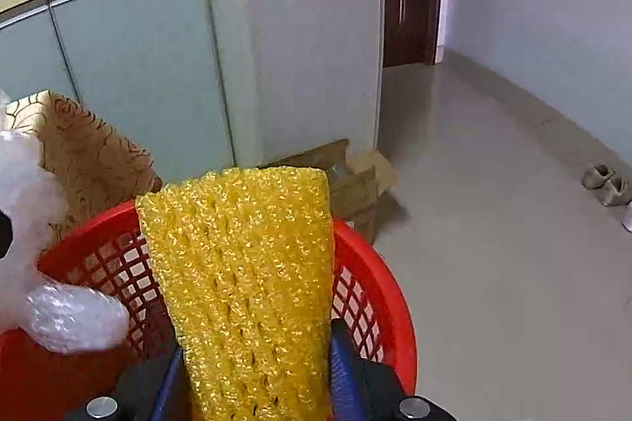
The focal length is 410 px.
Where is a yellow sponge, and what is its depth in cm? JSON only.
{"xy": [238, 242], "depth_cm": 10.2}
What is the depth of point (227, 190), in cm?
10.4
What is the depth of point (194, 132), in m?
1.137
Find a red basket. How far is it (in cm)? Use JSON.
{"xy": [31, 387], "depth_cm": 17.7}
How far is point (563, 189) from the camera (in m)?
1.170
